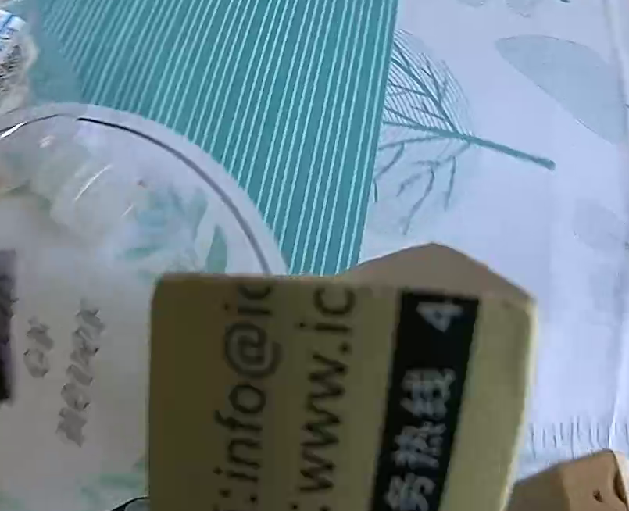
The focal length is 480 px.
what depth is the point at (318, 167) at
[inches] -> 7
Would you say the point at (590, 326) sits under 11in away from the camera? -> Yes.
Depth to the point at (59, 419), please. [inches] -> 6
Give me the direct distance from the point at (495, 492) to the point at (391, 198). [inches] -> 6
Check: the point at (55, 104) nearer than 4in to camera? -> No.
